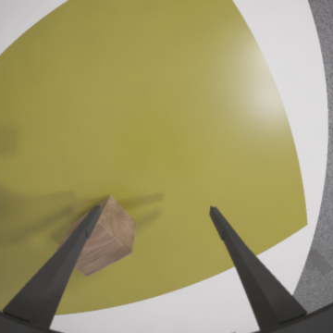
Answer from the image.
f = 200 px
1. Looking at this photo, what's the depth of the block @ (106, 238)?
0.137 m
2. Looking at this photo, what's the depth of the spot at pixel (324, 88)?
0.157 m
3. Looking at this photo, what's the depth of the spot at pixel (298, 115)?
0.165 m
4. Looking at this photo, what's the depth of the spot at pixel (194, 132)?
0.165 m
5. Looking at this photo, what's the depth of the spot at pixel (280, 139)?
0.170 m
